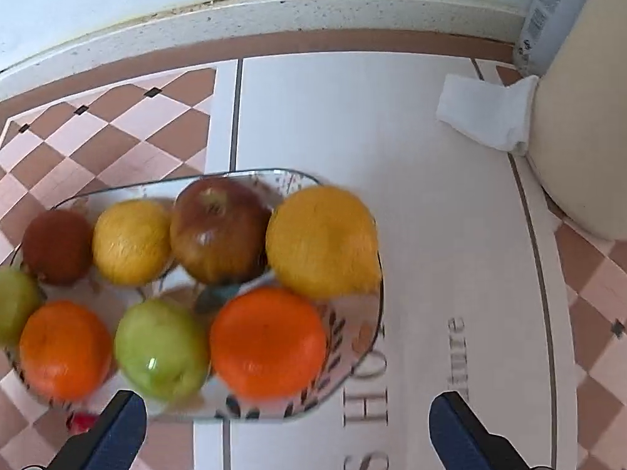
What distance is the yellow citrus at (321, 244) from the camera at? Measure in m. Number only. 0.187
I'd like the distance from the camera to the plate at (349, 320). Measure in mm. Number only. 228
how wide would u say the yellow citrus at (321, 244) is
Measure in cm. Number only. 5.7
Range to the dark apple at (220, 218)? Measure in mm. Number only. 201
